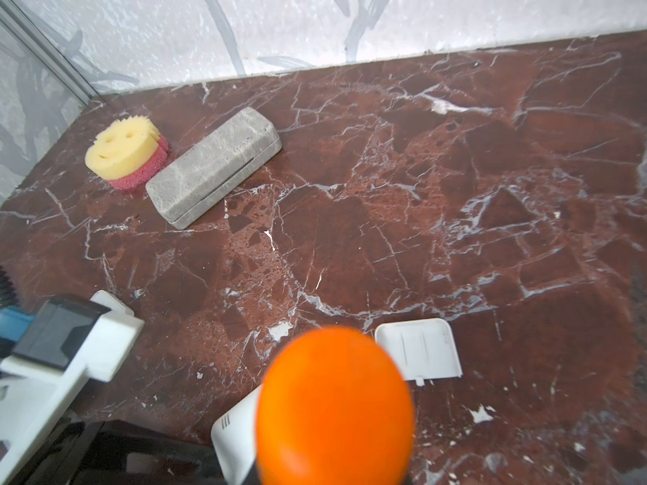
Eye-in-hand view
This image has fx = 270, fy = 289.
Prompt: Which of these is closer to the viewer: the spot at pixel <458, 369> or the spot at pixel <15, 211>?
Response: the spot at pixel <458, 369>

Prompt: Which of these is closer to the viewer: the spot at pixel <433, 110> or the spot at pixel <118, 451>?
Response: the spot at pixel <118, 451>

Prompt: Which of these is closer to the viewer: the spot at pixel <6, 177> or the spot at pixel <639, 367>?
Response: the spot at pixel <639, 367>

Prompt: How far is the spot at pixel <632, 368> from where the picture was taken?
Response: 172 millimetres

